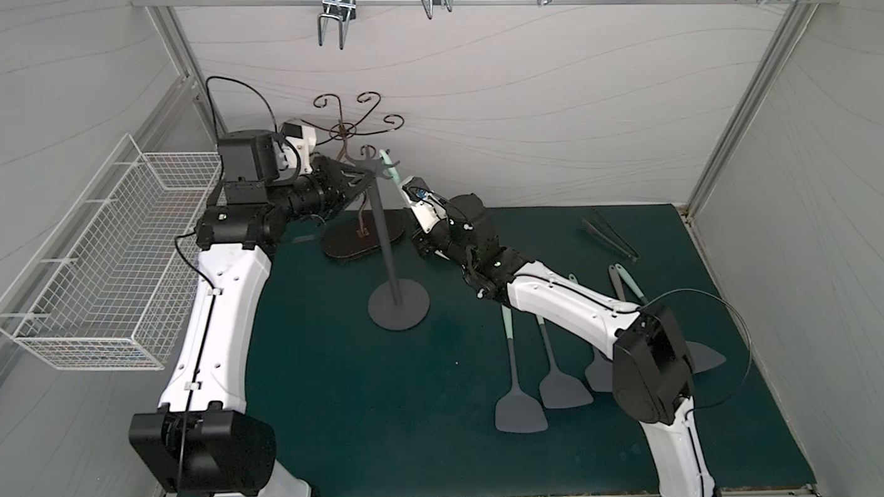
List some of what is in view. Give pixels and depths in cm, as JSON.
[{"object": "mint grey pointed spatula", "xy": [620, 270], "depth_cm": 111.2}, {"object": "metal kitchen tongs", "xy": [634, 255], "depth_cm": 114.3}]
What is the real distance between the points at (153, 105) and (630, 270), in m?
1.070
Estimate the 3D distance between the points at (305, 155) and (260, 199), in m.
0.125
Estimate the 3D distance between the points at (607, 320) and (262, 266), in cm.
41.2
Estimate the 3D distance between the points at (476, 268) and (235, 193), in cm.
34.1
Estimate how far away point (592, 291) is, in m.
0.612
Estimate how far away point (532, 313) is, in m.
0.650
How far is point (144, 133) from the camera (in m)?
0.800
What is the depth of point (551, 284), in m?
0.630
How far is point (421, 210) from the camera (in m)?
0.748
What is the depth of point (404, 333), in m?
0.991
